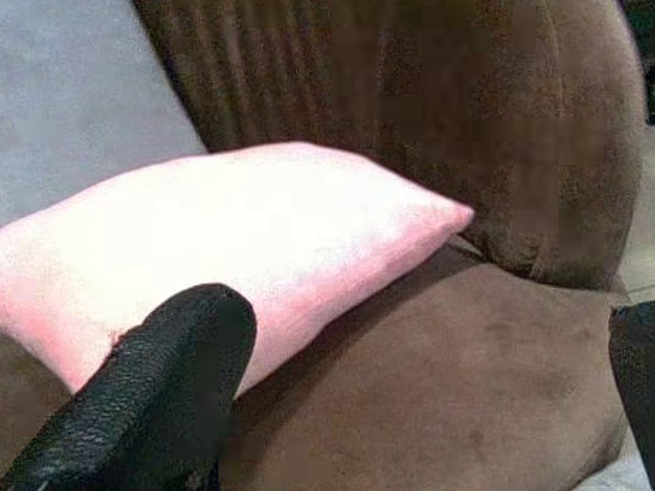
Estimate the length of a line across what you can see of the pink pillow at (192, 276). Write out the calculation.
True size: about 34.9 cm
Opposite edges: (29, 351), (405, 180)
Apparent size = sqrt((405 - 29)^2 + (351 - 180)^2) = 413 px
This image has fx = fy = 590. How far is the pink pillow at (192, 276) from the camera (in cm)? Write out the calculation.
Distance from the camera = focal length * true size / apparent size = 590 * 34.9 / 413 = 49.9 cm
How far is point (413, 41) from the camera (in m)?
0.642
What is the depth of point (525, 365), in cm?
48.8
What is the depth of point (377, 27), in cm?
67.2
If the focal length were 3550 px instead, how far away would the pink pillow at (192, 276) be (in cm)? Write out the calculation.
Distance from the camera = focal length * true size / apparent size = 3550 * 34.9 / 413 = 300.0 cm
